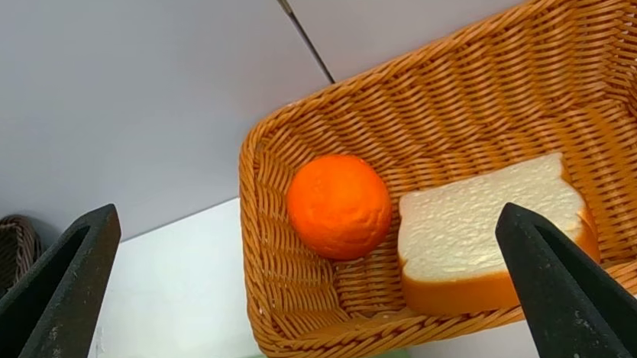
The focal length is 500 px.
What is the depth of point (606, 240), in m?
0.31
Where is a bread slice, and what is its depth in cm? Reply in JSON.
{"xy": [451, 259], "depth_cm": 26.8}
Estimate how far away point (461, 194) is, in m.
0.33
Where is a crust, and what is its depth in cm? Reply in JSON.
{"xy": [478, 294], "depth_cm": 24.9}
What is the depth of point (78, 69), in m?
0.34
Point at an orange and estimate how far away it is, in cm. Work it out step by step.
Location: (339, 204)
Endpoints: (303, 166), (374, 247)
Size in the image = sqrt((374 - 303)^2 + (247 - 166)^2) = 108 px
True size ≈ 7.7 cm
Depth = focal length * true size / size in the image = 500 * 7.7 / 108 = 35.6 cm
